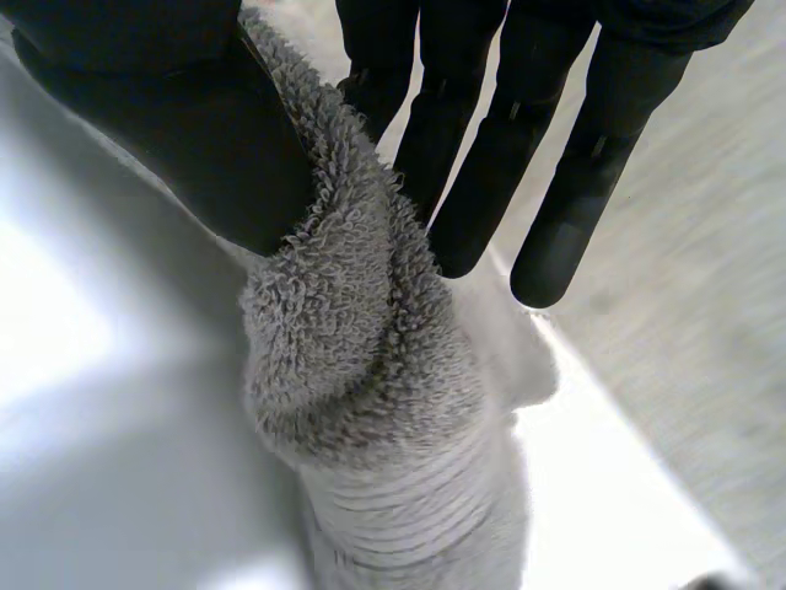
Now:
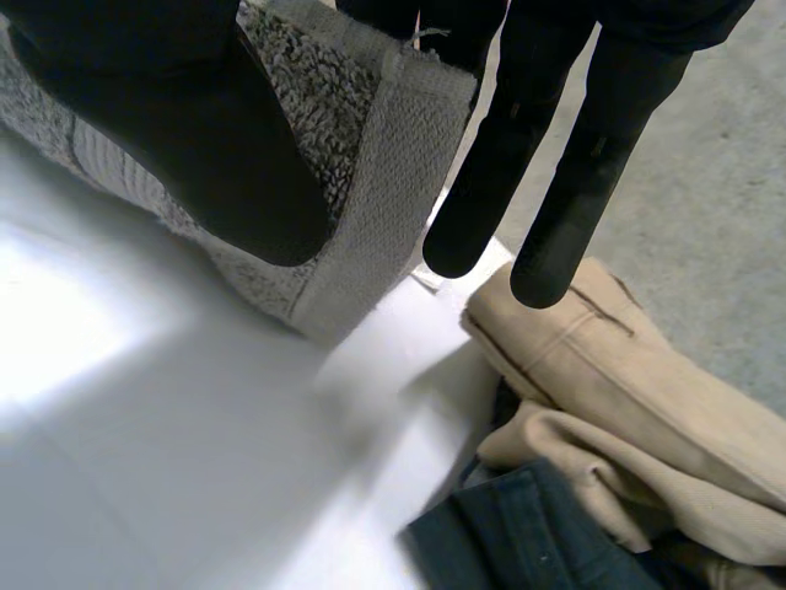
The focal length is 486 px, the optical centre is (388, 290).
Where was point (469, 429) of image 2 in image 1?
out of view
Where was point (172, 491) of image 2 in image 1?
out of view
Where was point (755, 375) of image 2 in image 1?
out of view
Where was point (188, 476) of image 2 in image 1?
out of view
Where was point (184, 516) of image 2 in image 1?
out of view
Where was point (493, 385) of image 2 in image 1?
out of view
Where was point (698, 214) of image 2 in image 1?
out of view
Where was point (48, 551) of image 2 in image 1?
out of view
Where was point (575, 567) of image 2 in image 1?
out of view
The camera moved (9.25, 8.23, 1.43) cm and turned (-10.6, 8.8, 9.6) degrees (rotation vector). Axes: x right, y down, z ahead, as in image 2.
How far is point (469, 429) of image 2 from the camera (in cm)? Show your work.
Same point in image 1: out of view, so can't triangulate
Estimated depth ≈ 26.8 cm
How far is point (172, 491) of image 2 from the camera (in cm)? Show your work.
Same point in image 1: out of view, so can't triangulate
Estimated depth ≈ 14.6 cm
